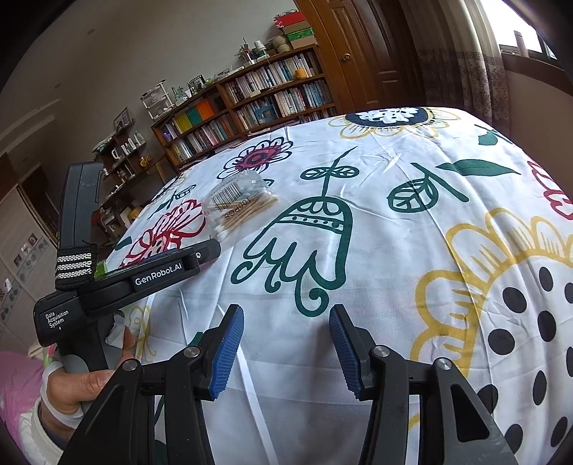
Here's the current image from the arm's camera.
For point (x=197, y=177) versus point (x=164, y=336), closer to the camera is point (x=164, y=336).
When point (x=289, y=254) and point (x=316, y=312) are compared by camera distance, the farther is point (x=289, y=254).
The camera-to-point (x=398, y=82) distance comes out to 125.4 centimetres.
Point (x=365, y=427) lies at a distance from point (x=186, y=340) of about 14.2 centimetres.
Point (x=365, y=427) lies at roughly 7.8 centimetres from the camera.
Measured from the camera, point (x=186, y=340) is 15.4 centimetres away.
